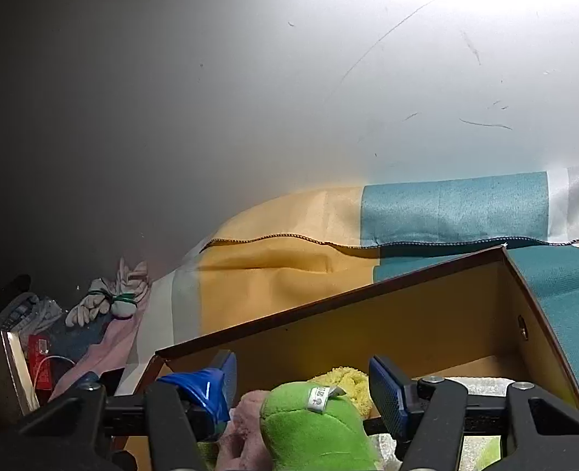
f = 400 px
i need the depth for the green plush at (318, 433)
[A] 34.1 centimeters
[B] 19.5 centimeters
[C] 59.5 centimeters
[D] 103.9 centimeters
B
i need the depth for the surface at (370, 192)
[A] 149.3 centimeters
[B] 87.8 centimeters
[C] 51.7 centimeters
C
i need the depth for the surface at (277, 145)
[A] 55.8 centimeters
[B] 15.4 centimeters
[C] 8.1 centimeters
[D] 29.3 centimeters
A
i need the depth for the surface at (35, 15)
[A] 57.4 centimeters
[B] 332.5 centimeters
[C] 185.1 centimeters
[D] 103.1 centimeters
A
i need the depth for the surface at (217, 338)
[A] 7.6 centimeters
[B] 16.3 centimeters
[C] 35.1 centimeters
C
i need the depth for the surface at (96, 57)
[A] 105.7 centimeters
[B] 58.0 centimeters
B
